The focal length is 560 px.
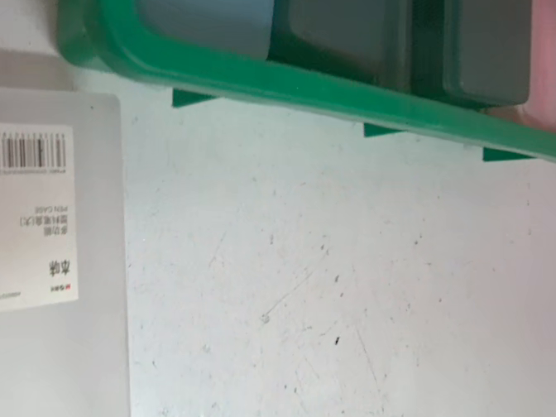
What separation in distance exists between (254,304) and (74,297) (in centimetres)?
11.1

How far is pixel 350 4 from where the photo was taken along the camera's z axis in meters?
0.276

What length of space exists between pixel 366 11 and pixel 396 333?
17.4 cm

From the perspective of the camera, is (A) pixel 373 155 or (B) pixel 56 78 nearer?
(B) pixel 56 78

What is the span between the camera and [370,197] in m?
0.337

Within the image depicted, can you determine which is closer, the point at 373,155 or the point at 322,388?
the point at 322,388

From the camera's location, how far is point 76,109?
0.174m

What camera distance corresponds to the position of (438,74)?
30.8 cm

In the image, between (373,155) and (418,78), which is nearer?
(418,78)

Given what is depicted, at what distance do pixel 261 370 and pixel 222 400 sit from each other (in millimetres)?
26

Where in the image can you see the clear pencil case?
(22, 399)

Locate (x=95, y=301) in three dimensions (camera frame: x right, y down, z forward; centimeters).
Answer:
(-6.2, 3.0, 18.1)

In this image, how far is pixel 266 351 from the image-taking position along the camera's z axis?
0.277 meters

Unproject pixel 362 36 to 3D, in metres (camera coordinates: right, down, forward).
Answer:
(0.035, -0.075, 0.282)

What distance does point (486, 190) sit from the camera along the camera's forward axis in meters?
0.433

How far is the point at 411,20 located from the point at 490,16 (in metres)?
0.040

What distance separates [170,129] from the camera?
0.234 m

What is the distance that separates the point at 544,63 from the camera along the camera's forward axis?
0.379m
